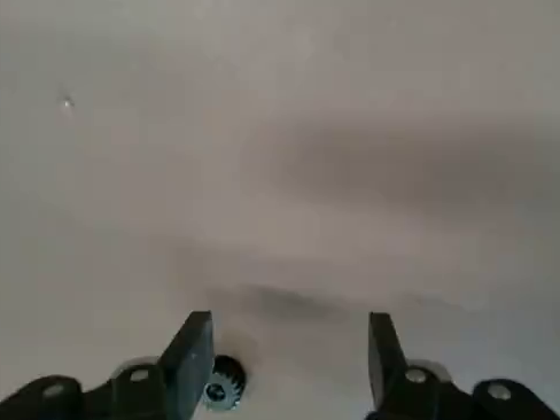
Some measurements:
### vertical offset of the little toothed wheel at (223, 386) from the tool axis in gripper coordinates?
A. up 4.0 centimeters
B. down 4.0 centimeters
B.

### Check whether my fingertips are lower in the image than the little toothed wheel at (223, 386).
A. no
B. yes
A.

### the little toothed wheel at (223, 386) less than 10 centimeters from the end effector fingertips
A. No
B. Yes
B.

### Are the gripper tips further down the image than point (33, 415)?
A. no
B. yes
A.

